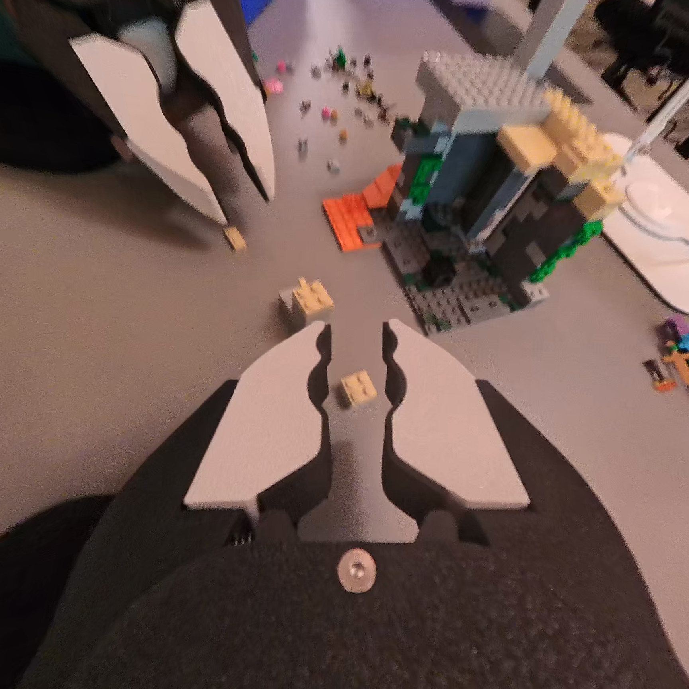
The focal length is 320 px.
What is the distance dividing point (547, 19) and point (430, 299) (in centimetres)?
16.2

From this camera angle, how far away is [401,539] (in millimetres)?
158

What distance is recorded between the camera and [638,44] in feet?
4.793

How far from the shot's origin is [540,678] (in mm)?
39

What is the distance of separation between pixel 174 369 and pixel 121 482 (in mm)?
57

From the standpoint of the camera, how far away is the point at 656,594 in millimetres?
165

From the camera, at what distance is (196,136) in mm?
259

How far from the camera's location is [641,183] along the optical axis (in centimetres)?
32.4

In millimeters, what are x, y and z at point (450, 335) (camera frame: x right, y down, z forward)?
(73, -6, 216)

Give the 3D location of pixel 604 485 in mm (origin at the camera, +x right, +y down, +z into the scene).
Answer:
(157, 85, 187)

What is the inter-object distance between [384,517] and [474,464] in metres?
0.112

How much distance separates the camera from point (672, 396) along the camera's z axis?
0.225 meters

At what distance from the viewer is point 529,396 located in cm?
20.5

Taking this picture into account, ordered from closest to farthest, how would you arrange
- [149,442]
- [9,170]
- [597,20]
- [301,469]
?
[301,469] → [149,442] → [9,170] → [597,20]

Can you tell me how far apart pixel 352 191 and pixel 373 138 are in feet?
0.256

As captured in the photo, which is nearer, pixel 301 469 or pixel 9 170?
pixel 301 469

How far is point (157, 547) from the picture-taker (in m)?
0.057

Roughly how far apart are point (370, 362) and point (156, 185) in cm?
19.4

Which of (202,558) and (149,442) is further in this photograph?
(149,442)

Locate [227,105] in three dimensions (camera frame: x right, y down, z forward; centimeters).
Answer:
(-6.2, -12.7, 17.4)

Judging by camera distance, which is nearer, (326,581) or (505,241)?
(326,581)

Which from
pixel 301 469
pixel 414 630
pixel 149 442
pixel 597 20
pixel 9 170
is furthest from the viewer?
pixel 597 20

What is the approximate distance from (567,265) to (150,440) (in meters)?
0.326
